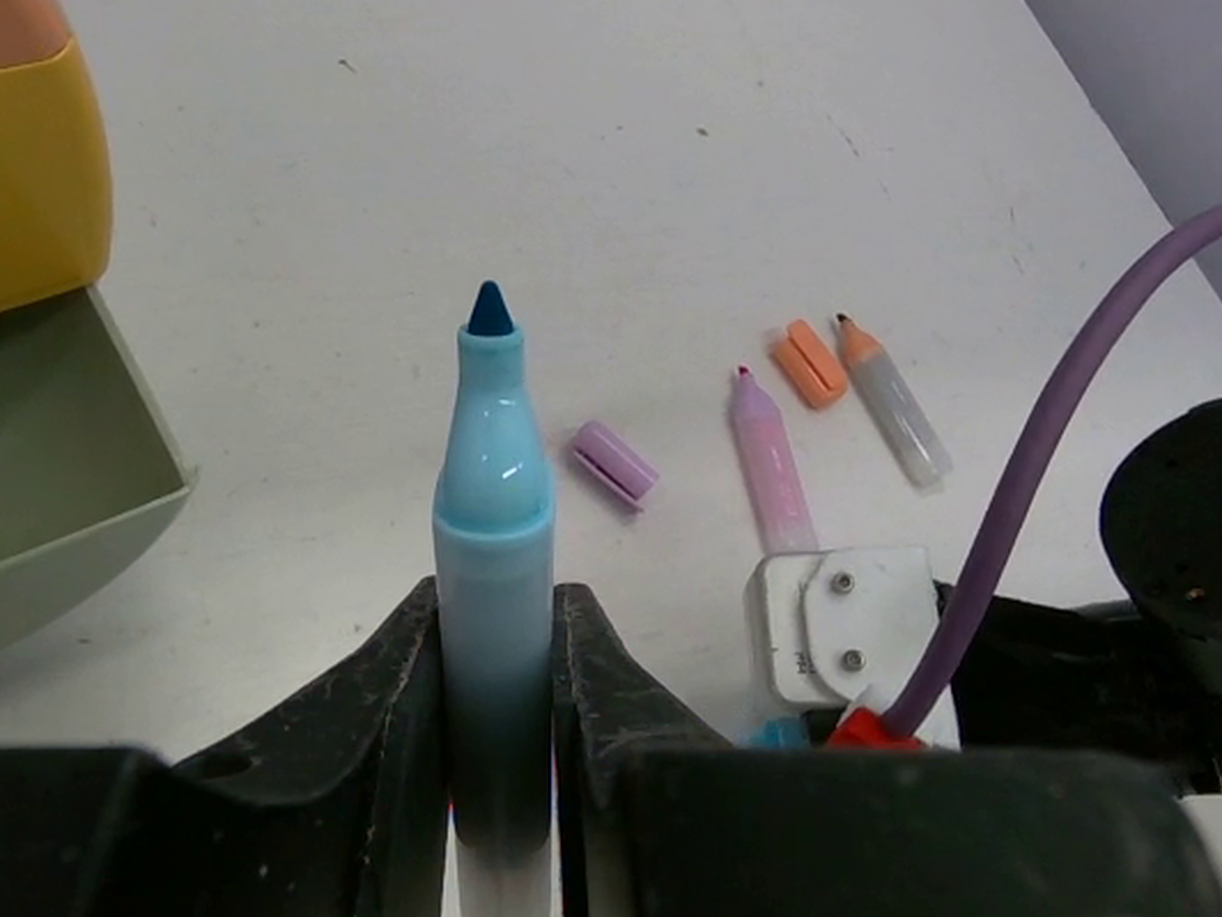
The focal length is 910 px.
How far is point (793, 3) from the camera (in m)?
0.609
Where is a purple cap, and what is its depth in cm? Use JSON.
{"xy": [614, 460], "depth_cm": 39.2}
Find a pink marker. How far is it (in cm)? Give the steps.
Position in the image: (768, 458)
Edges: (740, 468), (793, 453)
Size in pixels = √((793 − 740)² + (468 − 453)²) = 55 px
Actual size ≈ 2.6 cm
Depth = focal length × actual size ÷ size in pixels = 910 × 2.6 ÷ 55 = 43.0 cm
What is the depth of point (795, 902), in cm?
3.1
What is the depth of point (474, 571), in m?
0.103
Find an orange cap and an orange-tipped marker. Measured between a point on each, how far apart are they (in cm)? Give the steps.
Orange cap: pixel (814, 364), depth ≈ 45.7 cm
Orange-tipped marker: pixel (892, 401), depth ≈ 47.2 cm
Difference in the image plane ≈ 4.9 cm
Depth difference = 47.2 − 45.7 = 1.5 cm
Straight-line distance = √(difference in the image plane² + depth difference²) = √(4.9² + 1.5²) = 5.1 cm
